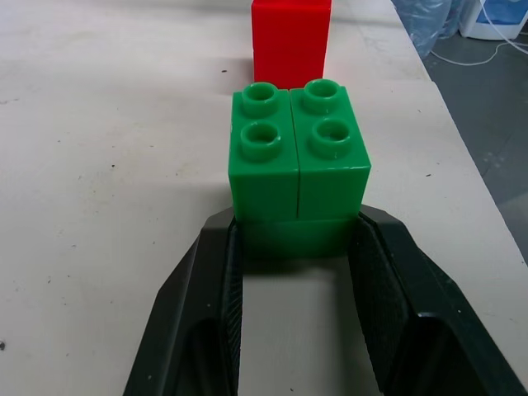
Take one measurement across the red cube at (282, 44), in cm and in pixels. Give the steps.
Actual span ≈ 3.0 cm
Opposite edges: (252, 44), (327, 44)
Span in the image = 327 - 252 = 75 px
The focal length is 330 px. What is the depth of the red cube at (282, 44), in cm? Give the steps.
Depth = focal length × actual span / span in the image = 330 × 3.0 / 75 = 13.2 cm
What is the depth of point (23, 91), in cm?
15.0
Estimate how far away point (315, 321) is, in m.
0.08
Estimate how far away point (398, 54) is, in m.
0.17
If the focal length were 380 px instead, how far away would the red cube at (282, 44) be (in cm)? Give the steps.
Depth = focal length × actual span / span in the image = 380 × 3.0 / 75 = 15.2 cm
